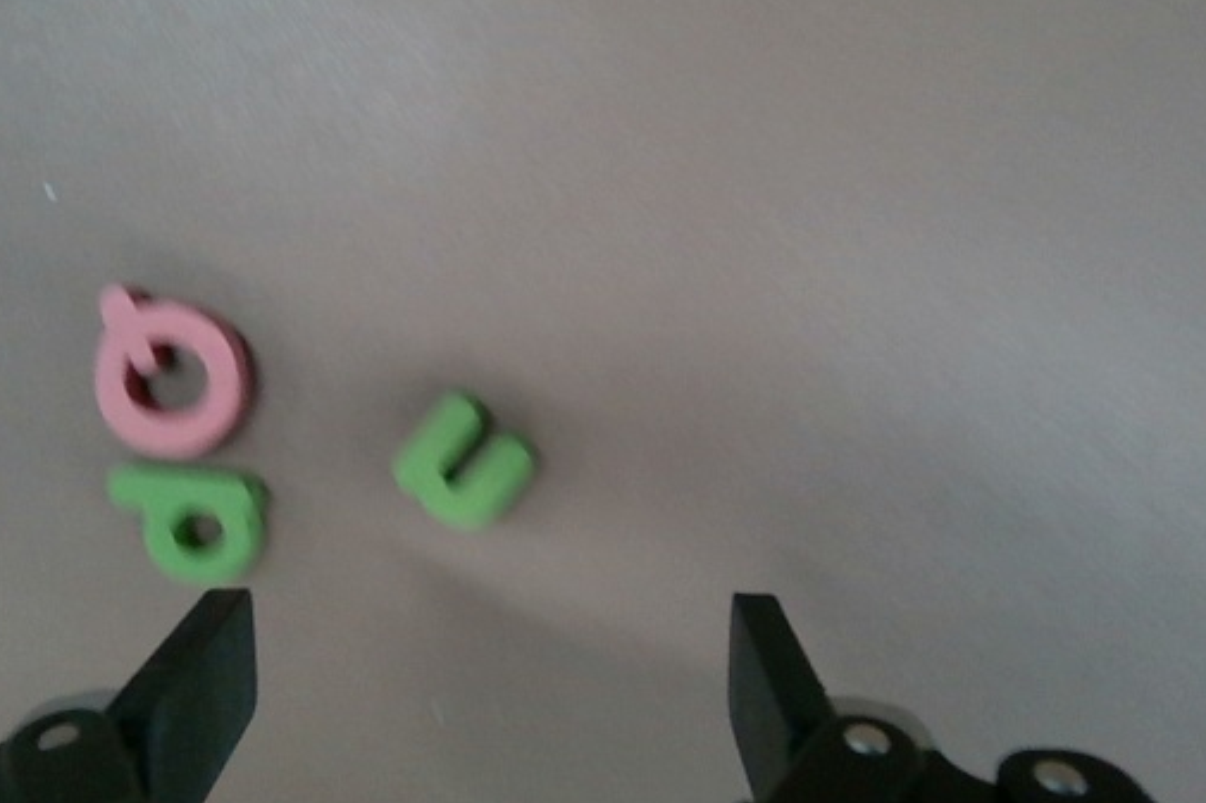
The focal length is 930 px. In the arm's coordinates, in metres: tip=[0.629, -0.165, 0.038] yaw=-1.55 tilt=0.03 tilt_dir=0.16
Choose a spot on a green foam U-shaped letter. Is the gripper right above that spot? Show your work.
Green foam U-shaped letter: at (465, 461)
Going straight down, the gripper lands at: (504, 568)
Error right in the picture ≈ -0.008 m
Error up in the picture ≈ 0.025 m
Picture right, in the arm's axes = (cos(yaw), sin(yaw)) = (cos(-1.55), sin(-1.55)) = (0.021, -1.000)
Picture up, in the arm's axes = (-sin(yaw), cos(yaw)) = (1.000, 0.021)
Move = error right × picture right + error up × picture up = -0.008 × (0.021, -1.000) + 0.025 × (1.000, 0.021) = (0.025, 0.009) m
Target = tip + move = (0.629, -0.165) + (0.025, 0.009) = (0.654, -0.156) m
Length of the move = √(0.025² + 0.009²) = 0.027 m
Lined up (within 0.02 m)? 0.027 ≥ 0.02, so no
